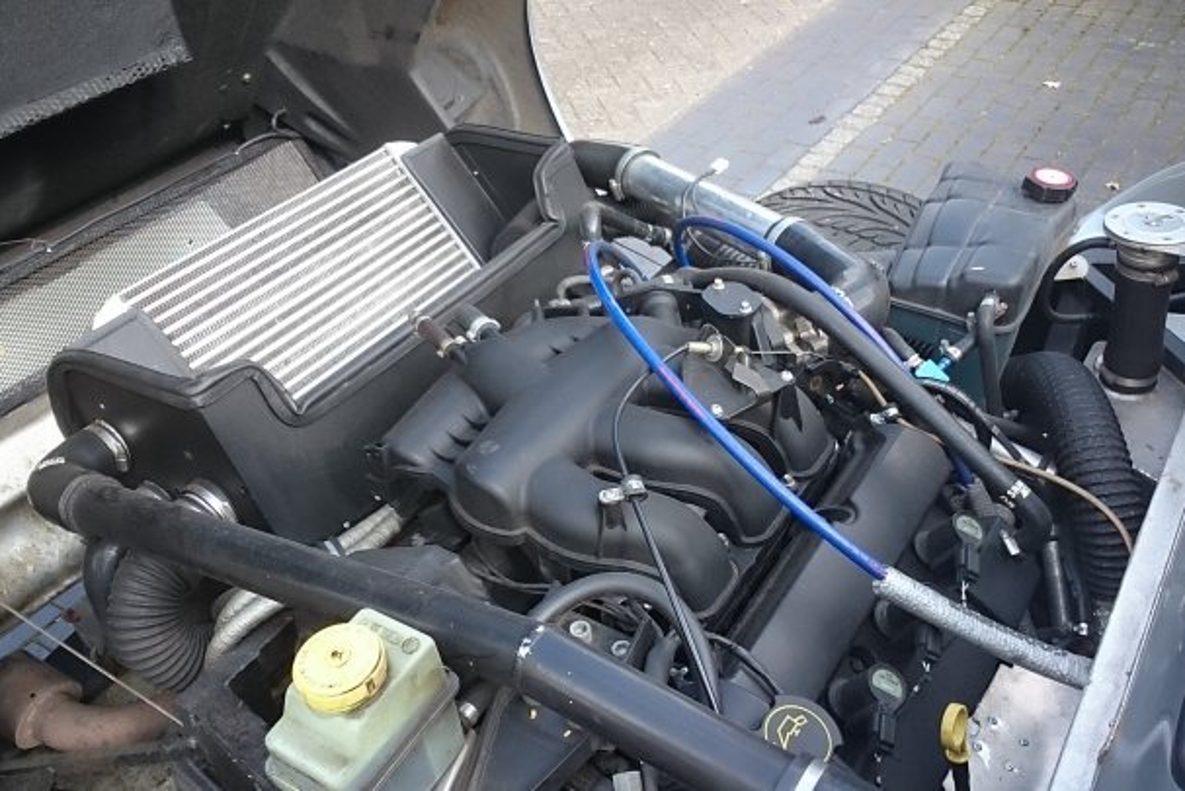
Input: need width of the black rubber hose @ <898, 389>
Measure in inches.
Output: 1.0
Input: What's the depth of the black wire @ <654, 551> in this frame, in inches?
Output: 61.0
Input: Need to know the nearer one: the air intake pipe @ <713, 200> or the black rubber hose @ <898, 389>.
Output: black rubber hose
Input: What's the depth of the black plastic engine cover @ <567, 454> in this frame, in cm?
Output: 162.7
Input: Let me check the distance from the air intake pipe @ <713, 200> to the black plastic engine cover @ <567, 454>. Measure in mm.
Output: 543
